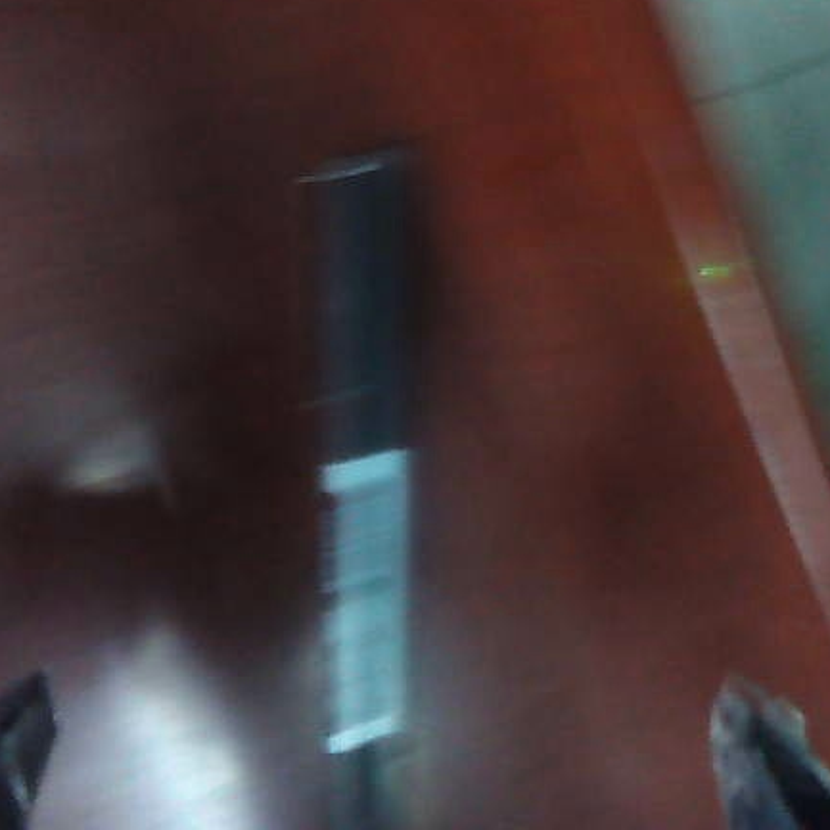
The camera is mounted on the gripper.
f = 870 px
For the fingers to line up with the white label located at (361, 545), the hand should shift 13 millimetres left.
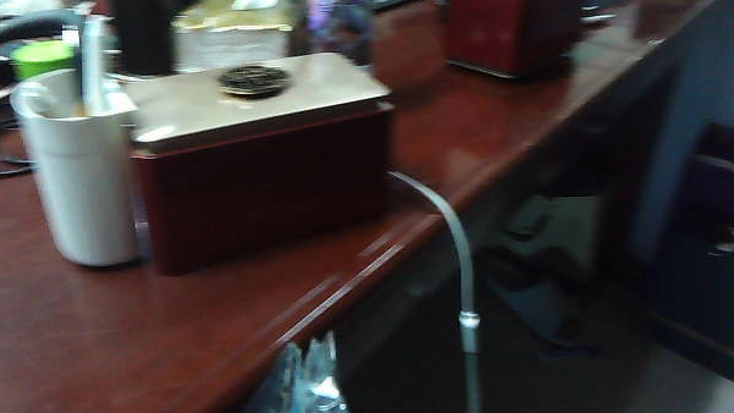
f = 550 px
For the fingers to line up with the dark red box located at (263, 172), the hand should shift 46 millimetres left.
